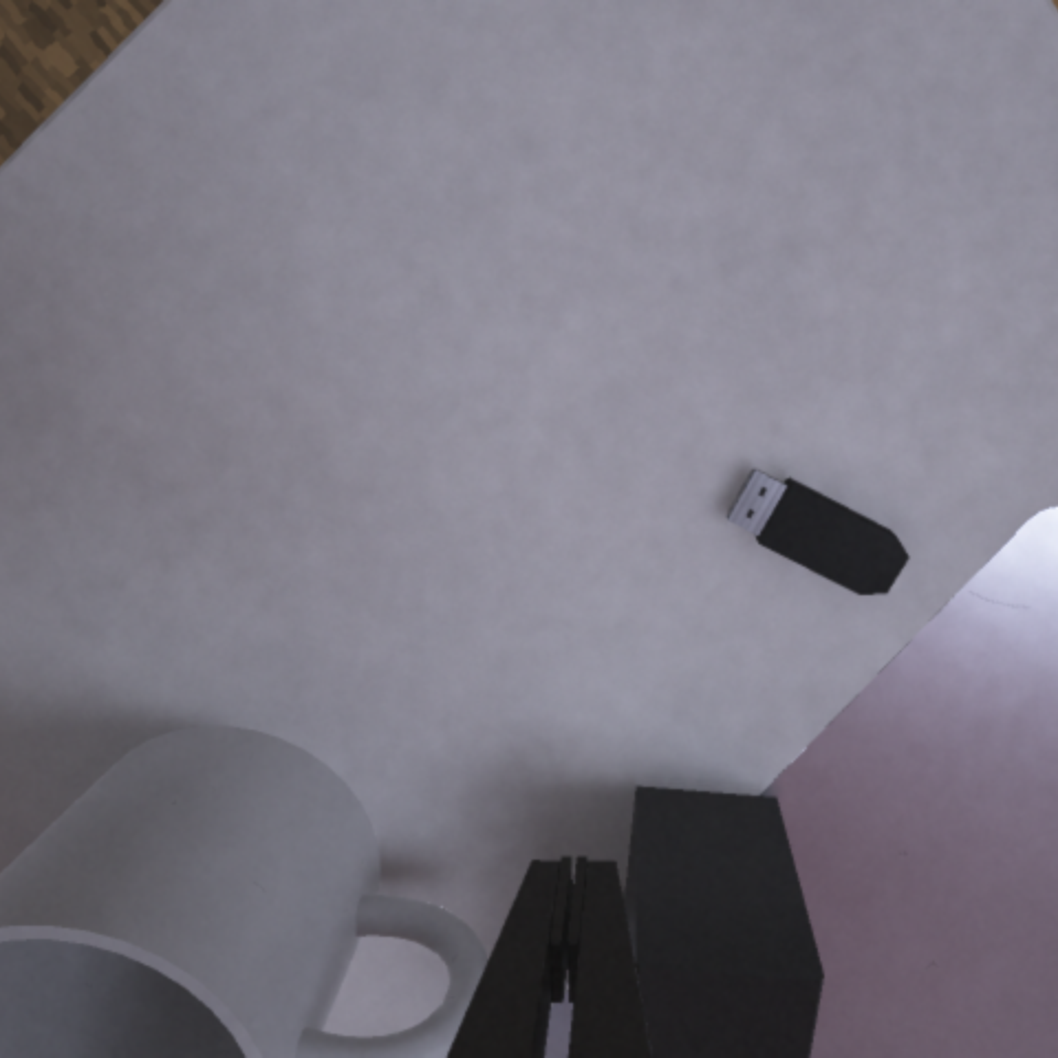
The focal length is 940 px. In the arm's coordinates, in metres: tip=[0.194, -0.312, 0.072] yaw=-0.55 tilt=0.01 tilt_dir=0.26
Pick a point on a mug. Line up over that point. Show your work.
Mug: pixel (199, 902)
Where the gripper would land: (601, 618)
Error right in the image ≈ -0.079 m
Error up in the image ≈ -0.037 m
Image right, in the arm's axes = (cos(yaw), sin(yaw)) = (cos(-0.55), sin(-0.55)) = (0.853, -0.523)
Image up, in the arm's axes = (-sin(yaw), cos(yaw)) = (0.523, 0.853)
Move = error right · image right + error up · image up = -0.079 · (0.853, -0.523) + (-0.037) · (0.523, 0.853) = (-0.087, 0.010) m
Goal = tip + move = (0.194, -0.312) + (-0.087, 0.010) = (0.107, -0.302) m
Length of the move = √((-0.087)² + 0.010²) = 0.088 m
Lined up already (within 0.02 m)? 0.088 ≥ 0.02, so no
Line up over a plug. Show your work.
Plug: pixel (818, 534)
Where the gripper would land: (601, 618)
Error right in the image ≈ 0.053 m
Error up in the image ≈ 0.024 m
Image right, in the arm's axes = (cos(yaw), sin(yaw)) = (cos(-0.55), sin(-0.55)) = (0.853, -0.523)
Image up, in the arm's axes = (-sin(yaw), cos(yaw)) = (0.523, 0.853)
Move = error right · image right + error up · image up = 0.053 · (0.853, -0.523) + 0.024 · (0.523, 0.853) = (0.058, -0.007) m
Goal = tip + move = (0.194, -0.312) + (0.058, -0.007) = (0.252, -0.319) m
Length of the move = √(0.058² + (-0.007)²) = 0.058 m
Lined up already (within 0.02 m)? 0.058 ≥ 0.02, so no
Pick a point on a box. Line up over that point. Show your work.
Box: pixel (719, 926)
Where the gripper would land: (601, 618)
Error right in the image ≈ 0.027 m
Error up in the image ≈ -0.049 m
Image right, in the arm's axes = (cos(yaw), sin(yaw)) = (cos(-0.55), sin(-0.55)) = (0.853, -0.523)
Image up, in the arm's axes = (-sin(yaw), cos(yaw)) = (0.523, 0.853)
Move = error right · image right + error up · image up = 0.027 · (0.853, -0.523) + (-0.049) · (0.523, 0.853) = (-0.003, -0.056) m
Goal = tip + move = (0.194, -0.312) + (-0.003, -0.056) = (0.191, -0.368) m
Length of the move = √((-0.003)² + (-0.056)²) = 0.056 m
Lined up already (within 0.02 m)? 0.056 ≥ 0.02, so no
